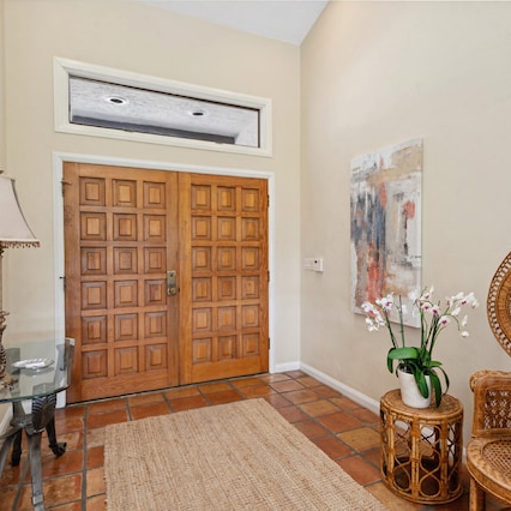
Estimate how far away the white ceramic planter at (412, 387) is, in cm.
205.3
